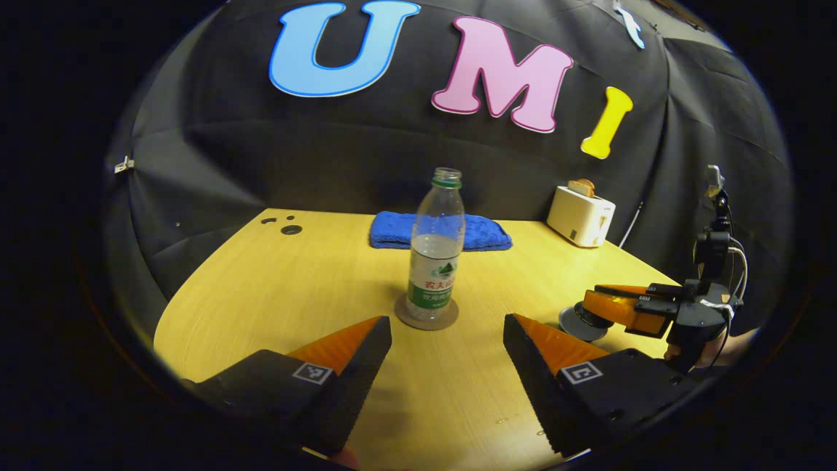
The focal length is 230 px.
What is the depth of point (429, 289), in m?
0.286
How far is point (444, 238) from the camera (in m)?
0.260
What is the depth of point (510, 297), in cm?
41.0
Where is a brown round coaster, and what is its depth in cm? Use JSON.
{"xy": [423, 324], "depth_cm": 31.2}
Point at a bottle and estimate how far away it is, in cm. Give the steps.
Position in the image: (436, 239)
Opposite edges: (411, 242), (463, 246)
Size in pixels = √((463 − 411)² + (246 − 242)²) = 52 px
Physical size ≈ 6.3 cm
Distance from the camera = focal length × physical size ÷ size in pixels = 230 × 6.3 ÷ 52 = 27.9 cm
